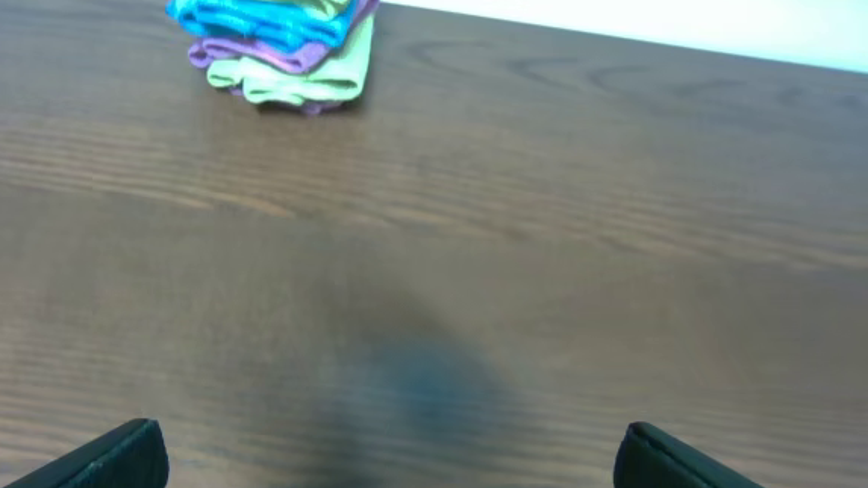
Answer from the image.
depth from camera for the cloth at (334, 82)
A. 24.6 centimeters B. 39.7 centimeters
B
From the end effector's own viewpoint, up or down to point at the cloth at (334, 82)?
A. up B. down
A
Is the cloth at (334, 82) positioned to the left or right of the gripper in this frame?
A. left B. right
A
